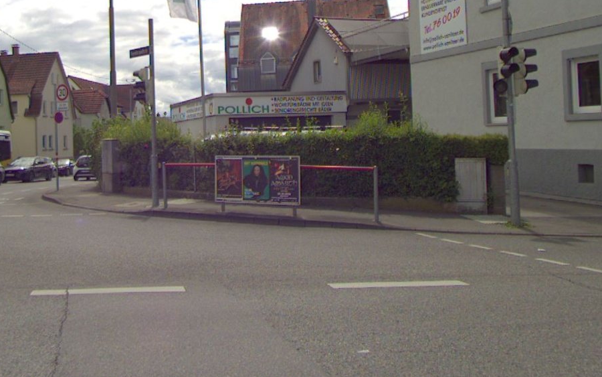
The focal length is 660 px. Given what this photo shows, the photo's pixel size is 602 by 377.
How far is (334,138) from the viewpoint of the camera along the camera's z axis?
14532 mm

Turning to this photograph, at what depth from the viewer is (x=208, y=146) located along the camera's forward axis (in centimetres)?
1596

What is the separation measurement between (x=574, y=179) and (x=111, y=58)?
61.6ft

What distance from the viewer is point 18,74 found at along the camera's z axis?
57615 millimetres

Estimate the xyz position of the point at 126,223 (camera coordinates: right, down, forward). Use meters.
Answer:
(-3.13, 0.63, 11.57)

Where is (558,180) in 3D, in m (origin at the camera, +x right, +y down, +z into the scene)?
(6.21, -0.25, 17.77)

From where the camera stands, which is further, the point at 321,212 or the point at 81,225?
the point at 321,212

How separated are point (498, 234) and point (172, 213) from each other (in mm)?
6186

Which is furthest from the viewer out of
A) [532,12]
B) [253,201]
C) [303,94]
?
[303,94]

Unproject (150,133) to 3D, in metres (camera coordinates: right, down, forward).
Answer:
(-4.05, -1.39, 17.41)

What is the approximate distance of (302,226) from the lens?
11.7 m

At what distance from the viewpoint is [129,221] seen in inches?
482

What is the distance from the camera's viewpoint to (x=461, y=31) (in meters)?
20.5

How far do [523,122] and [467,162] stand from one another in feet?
16.8

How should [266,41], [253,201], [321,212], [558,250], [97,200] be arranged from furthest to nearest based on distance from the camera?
[266,41]
[97,200]
[253,201]
[321,212]
[558,250]

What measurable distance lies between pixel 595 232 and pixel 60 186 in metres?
15.7

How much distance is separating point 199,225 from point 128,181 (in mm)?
7667

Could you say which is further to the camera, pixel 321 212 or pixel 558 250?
pixel 321 212

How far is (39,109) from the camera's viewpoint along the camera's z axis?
56950 millimetres

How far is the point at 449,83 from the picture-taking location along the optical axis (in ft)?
69.6

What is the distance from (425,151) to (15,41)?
55959 mm

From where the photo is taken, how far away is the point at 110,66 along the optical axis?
27.8m
